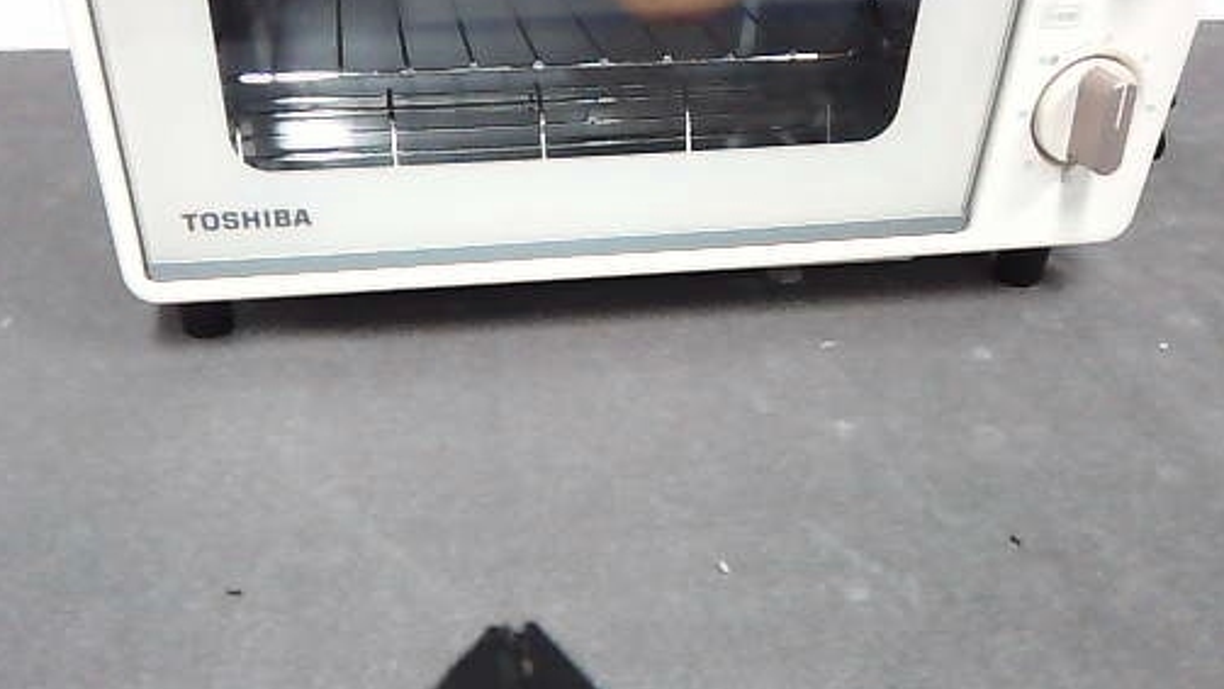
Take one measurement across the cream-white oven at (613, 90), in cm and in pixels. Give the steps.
True span ≈ 35.4 cm
Opposite edges: (81, 90), (1171, 90)
Apparent span = 1171 - 81 = 1090 px
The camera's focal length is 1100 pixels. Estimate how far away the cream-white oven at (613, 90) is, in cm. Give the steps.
Distance = focal length * true span / apparent span = 1100 * 35.4 / 1090 = 35.7 cm
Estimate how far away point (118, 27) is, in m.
0.323
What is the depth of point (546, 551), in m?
0.311
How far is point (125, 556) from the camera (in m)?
0.312
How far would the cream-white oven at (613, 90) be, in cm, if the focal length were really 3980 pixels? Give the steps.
Distance = focal length * true span / apparent span = 3980 * 35.4 / 1090 = 129.3 cm
